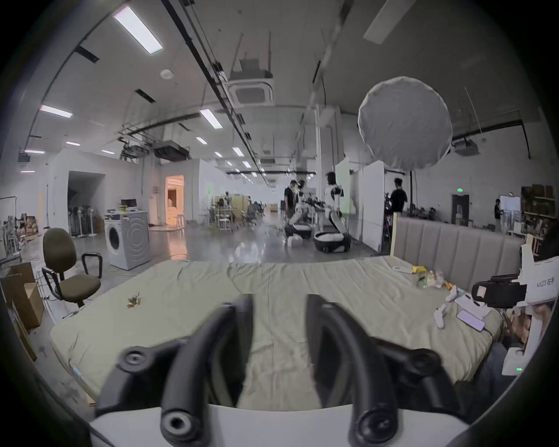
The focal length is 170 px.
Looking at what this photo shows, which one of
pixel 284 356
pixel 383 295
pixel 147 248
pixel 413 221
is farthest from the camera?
pixel 147 248

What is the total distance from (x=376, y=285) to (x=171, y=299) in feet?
3.044

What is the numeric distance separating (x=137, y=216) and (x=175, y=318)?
2291 mm

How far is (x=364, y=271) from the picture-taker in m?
0.809

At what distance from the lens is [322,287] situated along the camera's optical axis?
0.701 meters

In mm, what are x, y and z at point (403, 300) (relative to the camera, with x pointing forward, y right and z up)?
(521, 521, -319)

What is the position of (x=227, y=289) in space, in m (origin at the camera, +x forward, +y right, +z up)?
(0.681, -0.233, -0.291)

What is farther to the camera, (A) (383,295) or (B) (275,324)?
(A) (383,295)

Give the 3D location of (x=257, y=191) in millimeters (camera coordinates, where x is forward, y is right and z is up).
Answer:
(6225, -853, 1273)

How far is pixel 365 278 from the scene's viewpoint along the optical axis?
2.404 feet

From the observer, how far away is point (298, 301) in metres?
0.608

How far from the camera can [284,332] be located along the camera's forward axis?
448 mm

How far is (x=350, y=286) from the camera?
0.685 meters

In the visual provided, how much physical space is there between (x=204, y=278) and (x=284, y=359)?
22.89 inches

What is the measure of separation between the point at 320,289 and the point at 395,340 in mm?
386

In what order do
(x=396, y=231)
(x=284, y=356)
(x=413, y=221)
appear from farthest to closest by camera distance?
1. (x=396, y=231)
2. (x=413, y=221)
3. (x=284, y=356)

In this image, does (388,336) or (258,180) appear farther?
(258,180)

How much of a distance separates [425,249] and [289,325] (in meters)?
1.093

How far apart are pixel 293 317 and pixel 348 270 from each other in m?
0.476

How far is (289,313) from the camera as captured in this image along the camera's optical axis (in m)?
0.536

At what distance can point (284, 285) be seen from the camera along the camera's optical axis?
28.68 inches

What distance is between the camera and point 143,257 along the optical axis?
6.571 ft

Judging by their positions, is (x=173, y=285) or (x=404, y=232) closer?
(x=173, y=285)
